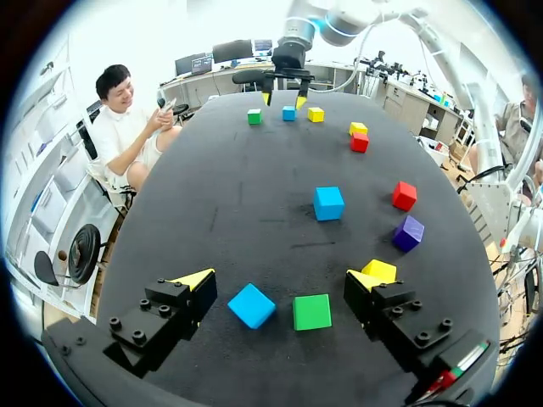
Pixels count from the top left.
Given the point at (346, 218) and the small green cube seen at (311, 313), the farther one from the lens is the point at (346, 218).
Seen from the camera, the small blue cube seen at (252, 306) lies at a depth of 135mm.
In this photo, of the point at (189, 109) and the point at (258, 209), the one closer to the camera is the point at (258, 209).
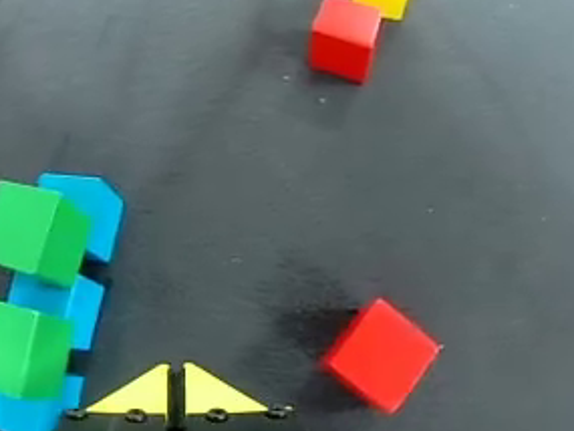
Given the point at (329, 407) and the point at (236, 95), the farther one from the lens is the point at (236, 95).
Seen from the camera, the point at (216, 57) lies at a depth of 221mm.
In this photo, of the point at (41, 156) and the point at (315, 355), the one closer to the camera is the point at (315, 355).
